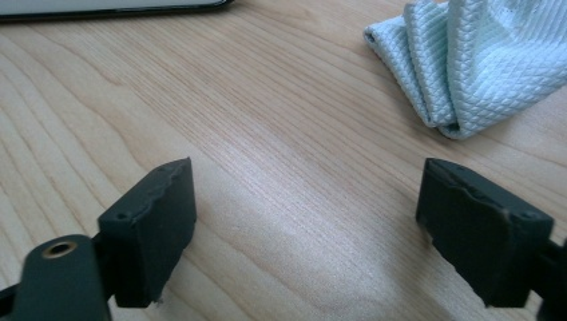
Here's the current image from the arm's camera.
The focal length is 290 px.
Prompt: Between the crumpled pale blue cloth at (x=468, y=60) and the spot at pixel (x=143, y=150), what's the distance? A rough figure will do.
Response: 128 millimetres.

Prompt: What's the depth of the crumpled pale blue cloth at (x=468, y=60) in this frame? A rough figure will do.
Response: 107 millimetres.

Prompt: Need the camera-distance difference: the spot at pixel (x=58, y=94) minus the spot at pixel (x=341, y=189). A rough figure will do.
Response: 22 millimetres.

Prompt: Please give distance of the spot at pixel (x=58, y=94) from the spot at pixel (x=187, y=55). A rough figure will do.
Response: 59 millimetres.

